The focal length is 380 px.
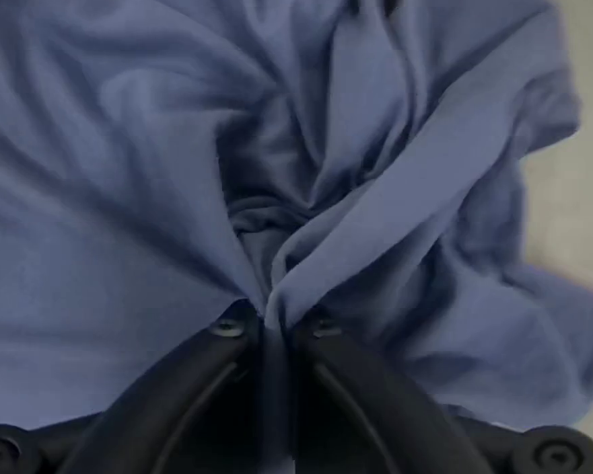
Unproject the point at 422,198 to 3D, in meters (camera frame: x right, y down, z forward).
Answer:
(0.037, -0.010, 0.110)

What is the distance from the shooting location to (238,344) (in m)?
0.091

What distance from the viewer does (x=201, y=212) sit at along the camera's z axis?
116 millimetres

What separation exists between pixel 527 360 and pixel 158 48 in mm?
191

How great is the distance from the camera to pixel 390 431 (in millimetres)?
63

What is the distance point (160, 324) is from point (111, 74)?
8.9 cm

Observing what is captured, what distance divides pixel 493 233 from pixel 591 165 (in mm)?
141

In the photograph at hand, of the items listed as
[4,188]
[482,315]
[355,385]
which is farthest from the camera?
[482,315]

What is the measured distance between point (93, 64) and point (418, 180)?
12.2 centimetres

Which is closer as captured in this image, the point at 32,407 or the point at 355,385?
the point at 355,385

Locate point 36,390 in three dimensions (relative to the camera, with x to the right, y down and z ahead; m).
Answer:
(-0.088, 0.060, 0.110)

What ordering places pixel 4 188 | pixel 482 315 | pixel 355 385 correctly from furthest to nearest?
1. pixel 482 315
2. pixel 4 188
3. pixel 355 385

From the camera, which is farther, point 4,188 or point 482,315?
point 482,315

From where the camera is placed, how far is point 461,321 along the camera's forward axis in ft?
0.435

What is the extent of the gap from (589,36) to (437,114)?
30.9 cm

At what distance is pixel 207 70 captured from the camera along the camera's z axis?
0.400 ft

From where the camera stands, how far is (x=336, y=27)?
0.409 ft

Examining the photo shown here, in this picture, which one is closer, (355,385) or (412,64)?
(355,385)

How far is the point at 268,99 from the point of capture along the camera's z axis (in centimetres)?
12.9

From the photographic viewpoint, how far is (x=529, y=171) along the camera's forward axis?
0.188 meters

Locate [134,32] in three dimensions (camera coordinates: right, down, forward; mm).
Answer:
(-58, -70, 113)

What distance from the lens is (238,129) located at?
0.124 metres

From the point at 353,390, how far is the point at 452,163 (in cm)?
7.5
